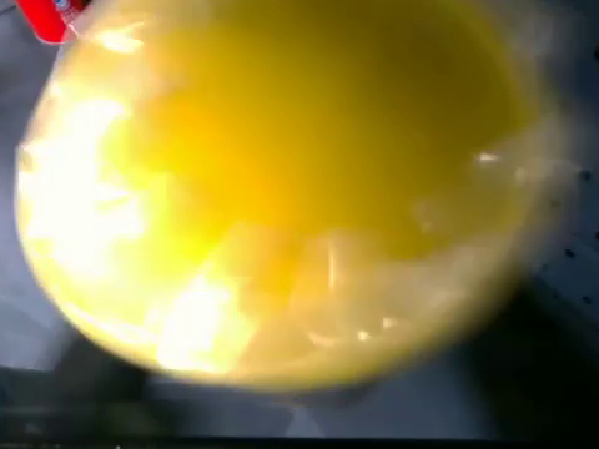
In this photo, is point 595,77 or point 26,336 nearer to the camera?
point 595,77

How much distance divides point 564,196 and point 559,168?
0.63 inches

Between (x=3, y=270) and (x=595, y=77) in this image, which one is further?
(x=3, y=270)

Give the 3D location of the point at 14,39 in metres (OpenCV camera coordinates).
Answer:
(-0.272, -0.177, 0.374)

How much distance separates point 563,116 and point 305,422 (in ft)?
0.642

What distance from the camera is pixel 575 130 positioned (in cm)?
19.0

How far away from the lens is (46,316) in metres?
0.254

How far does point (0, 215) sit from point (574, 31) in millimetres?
353

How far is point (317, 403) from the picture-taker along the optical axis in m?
0.231

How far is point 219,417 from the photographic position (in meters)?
0.228

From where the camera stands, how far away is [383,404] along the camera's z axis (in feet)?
0.758

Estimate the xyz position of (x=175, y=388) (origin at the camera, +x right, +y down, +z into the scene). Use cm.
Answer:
(-7.1, 9.3, 23.0)

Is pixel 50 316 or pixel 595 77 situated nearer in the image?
pixel 595 77

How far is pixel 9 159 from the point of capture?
0.312 m

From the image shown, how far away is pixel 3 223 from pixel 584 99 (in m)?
0.353

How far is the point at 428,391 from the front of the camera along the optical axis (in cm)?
23.4

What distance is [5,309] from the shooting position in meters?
0.256

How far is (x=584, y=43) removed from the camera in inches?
6.54

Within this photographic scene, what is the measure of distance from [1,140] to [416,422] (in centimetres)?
36.5

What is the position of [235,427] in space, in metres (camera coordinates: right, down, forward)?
(-0.036, 0.112, 0.226)

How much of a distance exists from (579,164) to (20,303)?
0.326 metres
